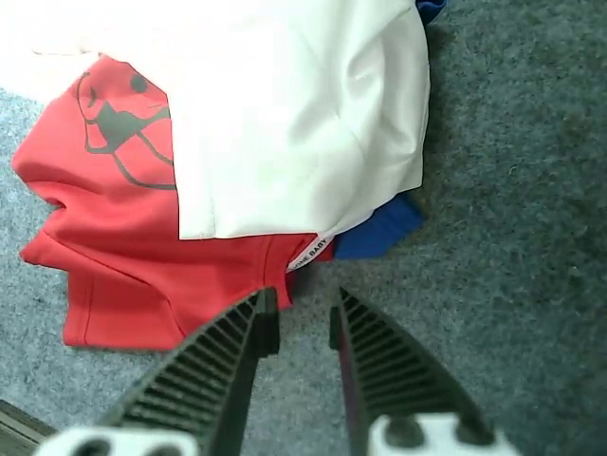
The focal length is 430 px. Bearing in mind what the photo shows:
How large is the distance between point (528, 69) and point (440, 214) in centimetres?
9.4

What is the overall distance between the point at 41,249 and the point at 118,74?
4.36 inches

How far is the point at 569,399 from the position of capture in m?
0.231

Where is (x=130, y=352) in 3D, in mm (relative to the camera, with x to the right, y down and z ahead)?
(-115, 83, 288)

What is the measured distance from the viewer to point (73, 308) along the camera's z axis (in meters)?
0.295

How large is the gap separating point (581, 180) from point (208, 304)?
0.716ft

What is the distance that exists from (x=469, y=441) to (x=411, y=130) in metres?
0.162

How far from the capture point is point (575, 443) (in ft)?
0.753

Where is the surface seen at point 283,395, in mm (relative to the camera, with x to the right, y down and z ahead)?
(-12, 103, 265)

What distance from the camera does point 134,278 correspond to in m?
0.249

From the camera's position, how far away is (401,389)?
0.083 m

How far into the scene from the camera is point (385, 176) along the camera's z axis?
0.211 metres

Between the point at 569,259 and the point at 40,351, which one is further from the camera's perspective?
the point at 40,351

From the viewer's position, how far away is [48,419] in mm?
297

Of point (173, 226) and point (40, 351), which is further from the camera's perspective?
point (40, 351)

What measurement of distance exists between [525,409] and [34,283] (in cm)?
32.7

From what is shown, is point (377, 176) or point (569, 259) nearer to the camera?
point (377, 176)

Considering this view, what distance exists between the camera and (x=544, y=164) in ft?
0.784

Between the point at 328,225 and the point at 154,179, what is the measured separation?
0.097 metres

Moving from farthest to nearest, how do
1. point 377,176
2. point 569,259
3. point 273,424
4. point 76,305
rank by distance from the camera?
point 76,305, point 273,424, point 569,259, point 377,176

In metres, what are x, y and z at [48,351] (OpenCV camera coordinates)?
(-0.177, 0.086, 0.301)

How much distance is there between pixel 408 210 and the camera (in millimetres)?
243

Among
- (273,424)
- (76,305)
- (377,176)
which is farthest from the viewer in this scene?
(76,305)
